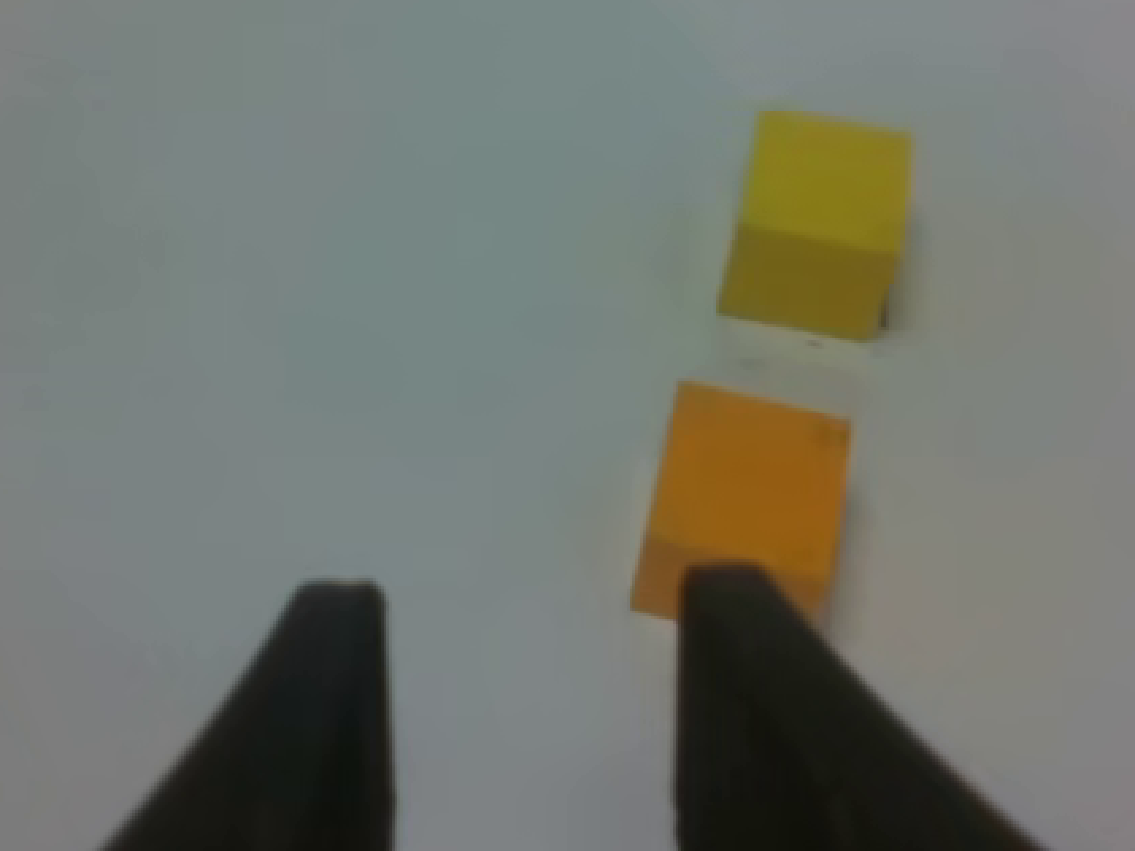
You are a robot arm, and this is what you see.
With the gripper camera view in mind, would the yellow block at <820, 239> be wider than 10 centimetres?
Options: Yes | No

No

Tell me the move, in the camera's own directions (left/right, up/down, forward/back), that brings the orange block at <755, 468> to where the yellow block at <820, 239> is.
Options: left: 2.3 centimetres, up: 5.1 centimetres, forward: 3.9 centimetres | left: 2.3 centimetres, down: 5.1 centimetres, forward: 3.9 centimetres | right: 2.3 centimetres, up: 5.1 centimetres, forward: 3.9 centimetres | right: 2.3 centimetres, down: 5.1 centimetres, forward: 3.9 centimetres

right: 2.3 centimetres, up: 5.1 centimetres, forward: 3.9 centimetres

